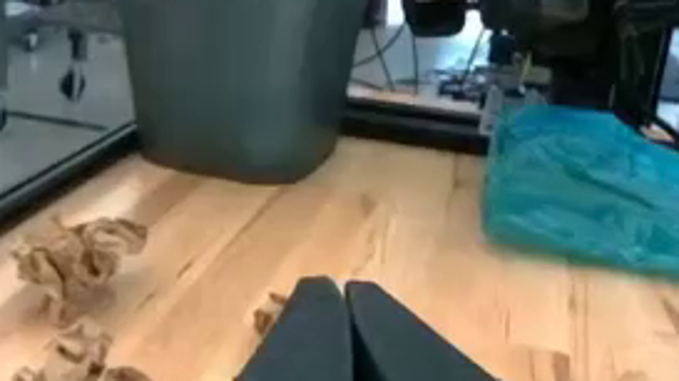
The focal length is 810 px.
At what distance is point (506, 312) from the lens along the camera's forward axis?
50.7 centimetres

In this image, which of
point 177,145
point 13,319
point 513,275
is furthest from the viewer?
point 177,145

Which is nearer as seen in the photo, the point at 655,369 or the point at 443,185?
the point at 655,369

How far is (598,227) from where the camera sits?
60.8 centimetres

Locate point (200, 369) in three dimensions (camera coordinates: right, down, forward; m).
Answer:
(-0.073, 0.093, 0.417)

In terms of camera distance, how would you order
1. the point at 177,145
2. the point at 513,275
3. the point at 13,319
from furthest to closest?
1. the point at 177,145
2. the point at 513,275
3. the point at 13,319

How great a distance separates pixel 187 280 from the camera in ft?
1.665

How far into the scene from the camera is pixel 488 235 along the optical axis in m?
0.611

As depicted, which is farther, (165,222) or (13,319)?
(165,222)

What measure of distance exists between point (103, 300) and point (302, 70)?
0.245 metres

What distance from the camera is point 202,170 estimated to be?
2.183 feet

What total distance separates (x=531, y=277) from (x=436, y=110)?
1.034 ft

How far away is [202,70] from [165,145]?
90mm

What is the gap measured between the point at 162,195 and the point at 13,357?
24.1 cm

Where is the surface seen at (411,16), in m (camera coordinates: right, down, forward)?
(0.053, -0.132, 0.614)

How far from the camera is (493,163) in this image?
0.655m

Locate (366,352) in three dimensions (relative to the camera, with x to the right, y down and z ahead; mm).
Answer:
(3, 17, 85)

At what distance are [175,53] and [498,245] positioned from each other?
10.98 inches

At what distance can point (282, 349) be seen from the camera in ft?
0.264

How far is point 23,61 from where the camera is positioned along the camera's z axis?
3.881m

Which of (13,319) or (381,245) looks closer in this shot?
(13,319)

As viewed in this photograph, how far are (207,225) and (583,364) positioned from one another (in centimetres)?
27.5

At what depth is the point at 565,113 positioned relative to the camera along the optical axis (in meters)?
0.678
